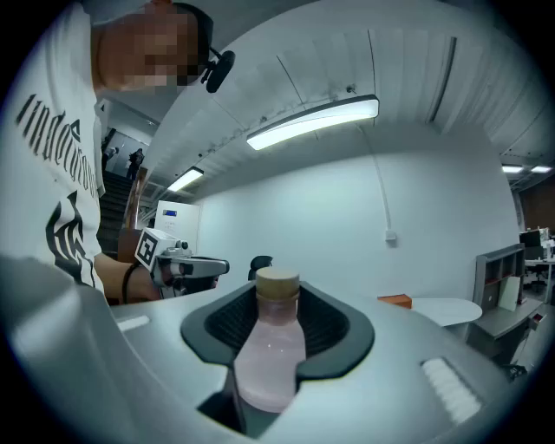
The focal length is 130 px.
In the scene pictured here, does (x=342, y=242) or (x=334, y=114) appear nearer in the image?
(x=334, y=114)

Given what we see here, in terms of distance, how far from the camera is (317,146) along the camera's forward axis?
151.8cm

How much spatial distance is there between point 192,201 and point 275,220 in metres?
2.537

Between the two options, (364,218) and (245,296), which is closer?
(245,296)

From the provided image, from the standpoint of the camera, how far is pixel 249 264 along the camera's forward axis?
169.1cm

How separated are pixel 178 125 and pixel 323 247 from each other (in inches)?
79.38

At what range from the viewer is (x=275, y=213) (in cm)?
163.9

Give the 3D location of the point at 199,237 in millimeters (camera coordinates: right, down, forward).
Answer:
(-1651, 361, 2447)

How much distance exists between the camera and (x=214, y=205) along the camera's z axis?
7.703 ft

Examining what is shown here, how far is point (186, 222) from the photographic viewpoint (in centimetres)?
248.3

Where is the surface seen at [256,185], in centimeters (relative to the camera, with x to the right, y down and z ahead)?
(-34.1, -51.4, 189.7)

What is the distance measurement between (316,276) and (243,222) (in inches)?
48.45

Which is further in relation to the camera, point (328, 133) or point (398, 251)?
point (328, 133)

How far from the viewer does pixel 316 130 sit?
4.667 feet

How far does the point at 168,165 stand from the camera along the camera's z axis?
6.427ft

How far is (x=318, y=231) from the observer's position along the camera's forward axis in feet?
4.382

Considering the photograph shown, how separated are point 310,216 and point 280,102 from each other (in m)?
1.244
